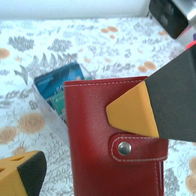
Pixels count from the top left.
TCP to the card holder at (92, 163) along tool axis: 1.7 cm.
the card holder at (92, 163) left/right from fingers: Left: 2.2 cm.
